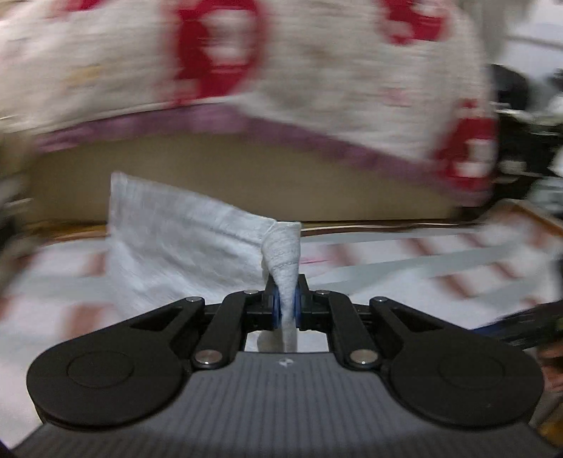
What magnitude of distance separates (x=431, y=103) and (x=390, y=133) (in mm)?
128

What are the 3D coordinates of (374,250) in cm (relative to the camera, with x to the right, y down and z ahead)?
(18.0, 4.3, 49.4)

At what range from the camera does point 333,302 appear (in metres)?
0.10

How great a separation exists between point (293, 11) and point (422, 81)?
27.6cm

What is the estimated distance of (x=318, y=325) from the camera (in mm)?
97

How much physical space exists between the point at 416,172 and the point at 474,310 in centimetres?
28.9

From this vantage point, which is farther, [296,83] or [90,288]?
[296,83]

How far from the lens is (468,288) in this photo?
0.41 metres

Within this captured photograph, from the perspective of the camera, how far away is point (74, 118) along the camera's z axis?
1.109ft

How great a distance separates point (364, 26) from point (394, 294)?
0.48 m

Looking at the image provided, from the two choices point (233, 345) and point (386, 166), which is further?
point (386, 166)

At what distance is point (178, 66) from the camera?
1.143ft

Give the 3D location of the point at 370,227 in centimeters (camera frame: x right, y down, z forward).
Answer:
(19.6, -0.2, 56.7)

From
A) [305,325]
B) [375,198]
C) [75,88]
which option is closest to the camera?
[305,325]

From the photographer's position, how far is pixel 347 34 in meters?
0.37

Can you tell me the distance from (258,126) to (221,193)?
15.0 centimetres

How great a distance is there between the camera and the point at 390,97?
41.6 centimetres

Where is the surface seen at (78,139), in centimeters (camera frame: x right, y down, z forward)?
(-37.3, -16.0, 35.9)

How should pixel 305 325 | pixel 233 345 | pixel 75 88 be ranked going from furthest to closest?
pixel 75 88 > pixel 305 325 > pixel 233 345

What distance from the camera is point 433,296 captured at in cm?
39.1

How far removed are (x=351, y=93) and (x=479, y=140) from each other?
0.35 metres

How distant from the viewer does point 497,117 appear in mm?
465
